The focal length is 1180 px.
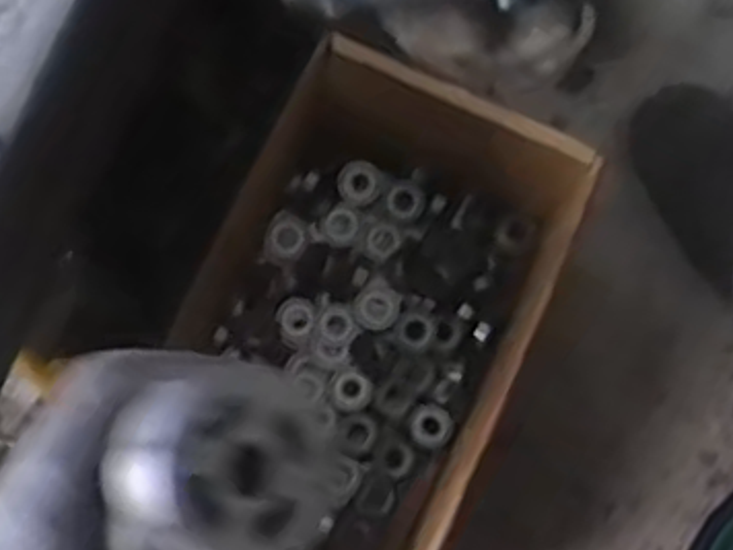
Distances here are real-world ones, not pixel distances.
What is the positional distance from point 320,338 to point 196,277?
0.098 meters

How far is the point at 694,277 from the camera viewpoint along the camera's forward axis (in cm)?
89.7

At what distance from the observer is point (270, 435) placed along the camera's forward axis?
0.299 metres

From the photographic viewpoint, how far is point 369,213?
0.837 metres

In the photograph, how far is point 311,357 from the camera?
83.6 cm

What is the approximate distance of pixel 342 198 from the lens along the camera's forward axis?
32.75 inches

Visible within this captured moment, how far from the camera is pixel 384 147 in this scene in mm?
828

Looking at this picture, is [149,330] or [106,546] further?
[149,330]

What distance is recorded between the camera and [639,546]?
84.5cm

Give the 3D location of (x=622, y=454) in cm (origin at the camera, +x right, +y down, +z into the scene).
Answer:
(18.6, 13.0, 86.9)

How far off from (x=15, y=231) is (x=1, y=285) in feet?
0.120

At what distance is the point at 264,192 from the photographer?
32.61 inches

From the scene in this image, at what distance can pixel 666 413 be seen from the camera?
877 mm

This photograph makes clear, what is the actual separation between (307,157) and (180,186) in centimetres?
9.2

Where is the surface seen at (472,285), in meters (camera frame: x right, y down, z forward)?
(0.074, 0.007, 0.830)

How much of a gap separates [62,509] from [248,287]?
539 millimetres

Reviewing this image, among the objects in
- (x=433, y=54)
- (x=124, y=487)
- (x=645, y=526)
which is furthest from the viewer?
(x=645, y=526)

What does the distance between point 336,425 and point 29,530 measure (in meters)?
0.541

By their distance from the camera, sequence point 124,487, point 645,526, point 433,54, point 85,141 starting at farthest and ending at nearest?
1. point 645,526
2. point 85,141
3. point 433,54
4. point 124,487

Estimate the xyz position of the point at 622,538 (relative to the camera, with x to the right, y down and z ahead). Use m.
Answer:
(0.182, 0.187, 0.848)

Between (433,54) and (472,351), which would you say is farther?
(472,351)

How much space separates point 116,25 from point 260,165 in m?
0.138

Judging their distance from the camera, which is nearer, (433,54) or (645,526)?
(433,54)
